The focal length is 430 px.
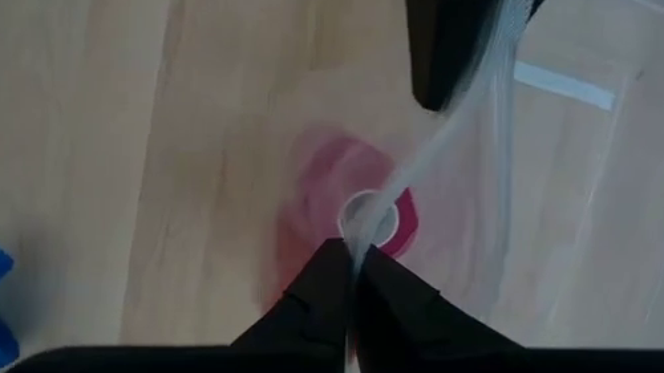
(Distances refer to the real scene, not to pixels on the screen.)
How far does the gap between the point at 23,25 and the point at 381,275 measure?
0.257 metres

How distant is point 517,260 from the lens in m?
0.301

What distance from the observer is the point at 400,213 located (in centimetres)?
28.3

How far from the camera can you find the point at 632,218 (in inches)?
12.40

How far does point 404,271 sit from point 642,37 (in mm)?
313

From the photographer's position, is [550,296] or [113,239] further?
[550,296]

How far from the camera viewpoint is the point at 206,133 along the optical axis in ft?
0.834

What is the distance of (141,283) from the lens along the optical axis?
0.255 meters

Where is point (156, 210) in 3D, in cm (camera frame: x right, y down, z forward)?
(-10.5, 1.4, 25.3)

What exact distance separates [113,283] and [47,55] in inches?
5.40

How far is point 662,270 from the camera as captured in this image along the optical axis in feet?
1.062

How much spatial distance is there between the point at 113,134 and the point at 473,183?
0.742 ft

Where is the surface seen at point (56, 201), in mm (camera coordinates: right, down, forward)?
(-160, 9, 241)

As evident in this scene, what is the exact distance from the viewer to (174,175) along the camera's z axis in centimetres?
25.3

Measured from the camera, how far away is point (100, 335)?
0.253 m

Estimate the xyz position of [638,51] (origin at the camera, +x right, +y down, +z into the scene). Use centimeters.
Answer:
(20.7, -9.2, 30.2)

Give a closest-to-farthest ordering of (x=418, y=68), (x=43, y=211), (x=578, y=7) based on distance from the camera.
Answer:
(x=418, y=68)
(x=43, y=211)
(x=578, y=7)

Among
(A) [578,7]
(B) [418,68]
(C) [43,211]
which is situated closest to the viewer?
(B) [418,68]

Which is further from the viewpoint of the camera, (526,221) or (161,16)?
(526,221)

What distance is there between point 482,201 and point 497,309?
76mm

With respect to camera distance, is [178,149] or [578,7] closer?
[178,149]

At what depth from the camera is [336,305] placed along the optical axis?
0.071 meters

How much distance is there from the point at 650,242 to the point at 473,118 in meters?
0.162
